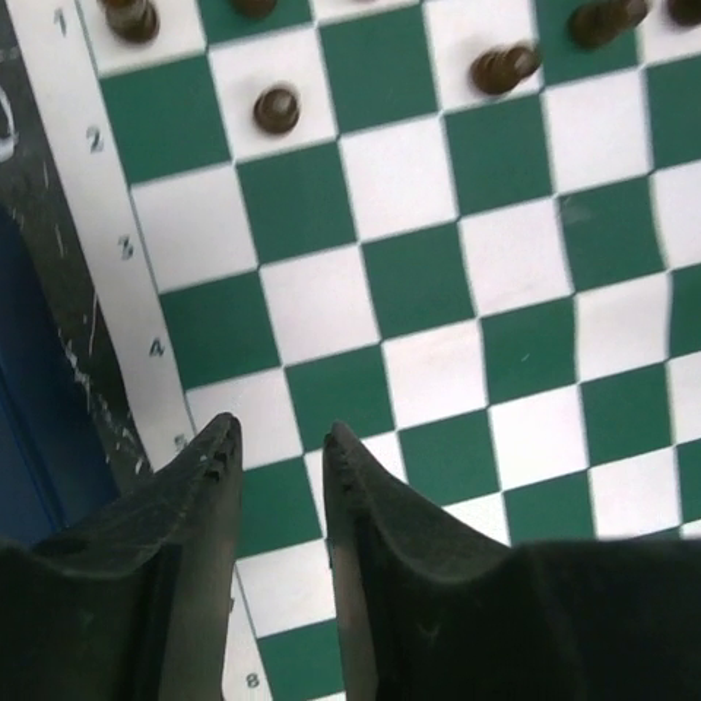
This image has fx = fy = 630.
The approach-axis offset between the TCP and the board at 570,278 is ninety-one millimetres.
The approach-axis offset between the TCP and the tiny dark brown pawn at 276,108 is one hundred twelve millimetres.
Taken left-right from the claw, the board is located one hundred seven millimetres to the right.
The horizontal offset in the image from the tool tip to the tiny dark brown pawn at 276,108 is two millimetres to the left.
